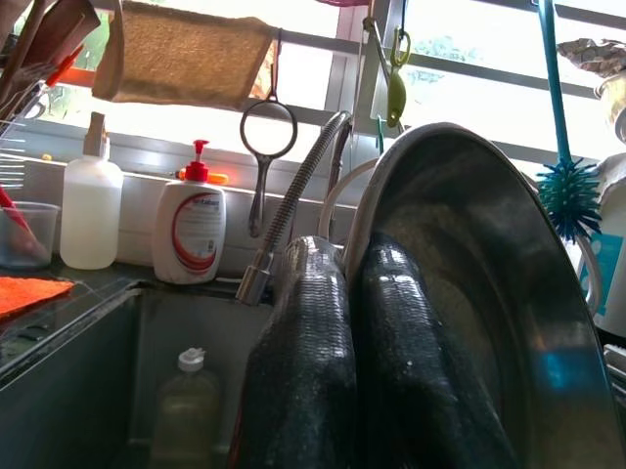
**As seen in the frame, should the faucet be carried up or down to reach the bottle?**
Up

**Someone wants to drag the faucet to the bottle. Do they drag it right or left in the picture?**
Left

